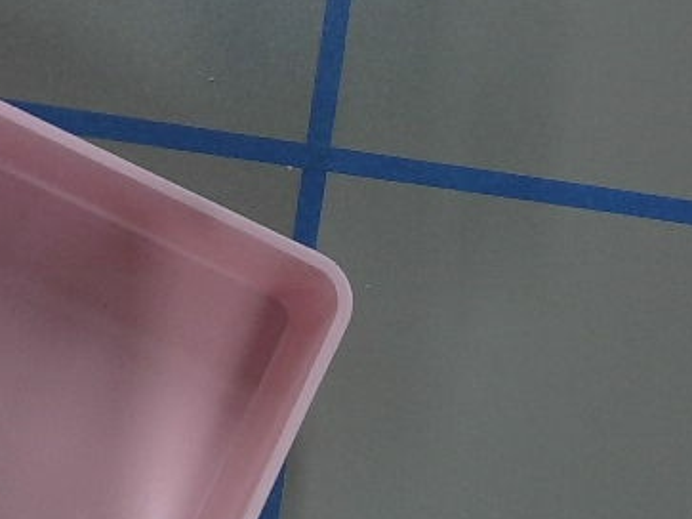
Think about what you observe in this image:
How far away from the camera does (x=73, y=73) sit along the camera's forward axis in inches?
13.86

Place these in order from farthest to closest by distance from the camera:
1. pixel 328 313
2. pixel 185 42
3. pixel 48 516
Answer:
pixel 185 42 → pixel 48 516 → pixel 328 313

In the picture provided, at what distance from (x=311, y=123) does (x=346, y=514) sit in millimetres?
159

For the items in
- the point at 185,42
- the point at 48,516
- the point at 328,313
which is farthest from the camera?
the point at 185,42

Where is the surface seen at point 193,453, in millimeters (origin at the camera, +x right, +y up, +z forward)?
(-60, -76, 342)

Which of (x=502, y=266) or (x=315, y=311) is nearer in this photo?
(x=315, y=311)

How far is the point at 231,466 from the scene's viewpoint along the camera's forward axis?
32.0cm

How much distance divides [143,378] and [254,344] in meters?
0.045

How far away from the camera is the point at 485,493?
357 mm

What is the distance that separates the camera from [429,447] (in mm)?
356

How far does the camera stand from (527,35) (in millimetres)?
375

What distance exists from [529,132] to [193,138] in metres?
0.138

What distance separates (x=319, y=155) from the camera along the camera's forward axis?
361 mm

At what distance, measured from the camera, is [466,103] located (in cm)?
37.0

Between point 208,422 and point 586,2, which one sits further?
point 586,2

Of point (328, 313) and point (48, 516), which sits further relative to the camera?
point (48, 516)

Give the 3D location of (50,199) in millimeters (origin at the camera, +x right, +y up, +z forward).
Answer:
(-116, 24, 343)

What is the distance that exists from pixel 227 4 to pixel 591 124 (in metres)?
0.158

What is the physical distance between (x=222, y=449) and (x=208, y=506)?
25mm

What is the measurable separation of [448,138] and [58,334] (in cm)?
17.6

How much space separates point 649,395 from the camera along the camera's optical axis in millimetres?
368

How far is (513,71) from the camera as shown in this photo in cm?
37.3

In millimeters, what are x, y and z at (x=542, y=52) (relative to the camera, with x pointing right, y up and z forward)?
(81, 86, 375)
